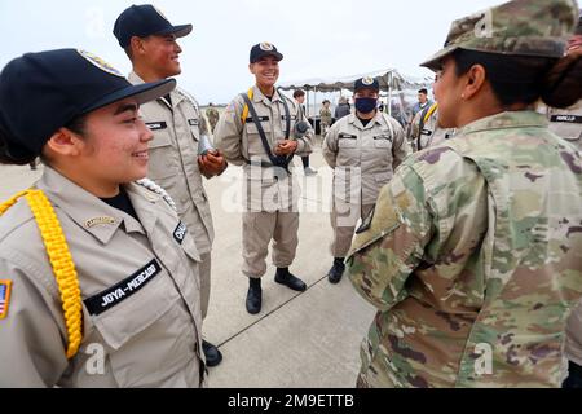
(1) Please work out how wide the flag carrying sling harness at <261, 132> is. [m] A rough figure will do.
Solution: 0.3 m.
